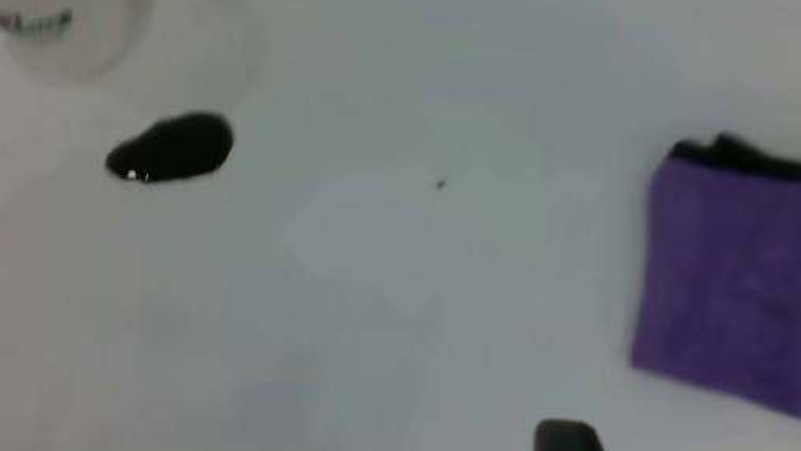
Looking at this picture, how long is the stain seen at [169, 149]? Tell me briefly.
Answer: About 0.072 m.
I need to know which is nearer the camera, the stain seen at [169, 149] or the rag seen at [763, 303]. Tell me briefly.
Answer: The rag is closer to the camera.
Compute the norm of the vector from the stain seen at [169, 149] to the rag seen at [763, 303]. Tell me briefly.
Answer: Approximately 0.317 m.
